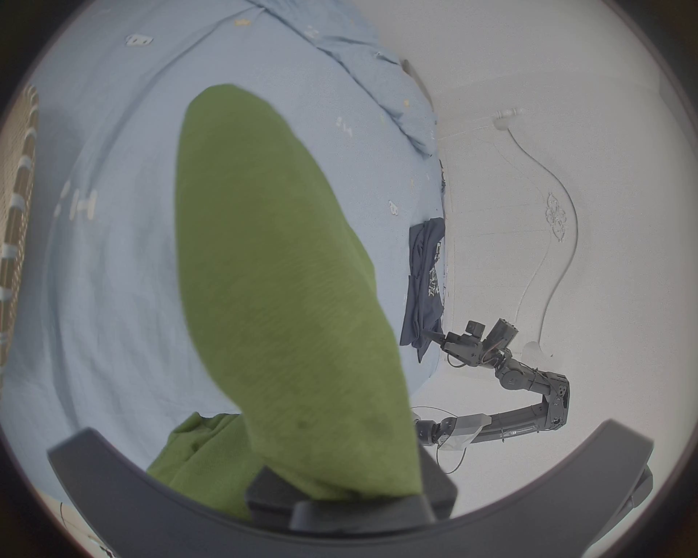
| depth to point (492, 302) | 71.9 centimetres. |
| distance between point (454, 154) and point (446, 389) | 127.5 centimetres. |
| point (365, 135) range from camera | 38.1 centimetres. |
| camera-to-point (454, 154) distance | 88.4 centimetres. |
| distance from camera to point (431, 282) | 68.5 centimetres. |
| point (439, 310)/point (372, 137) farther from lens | Point (439, 310). |
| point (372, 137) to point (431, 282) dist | 53.0 centimetres. |
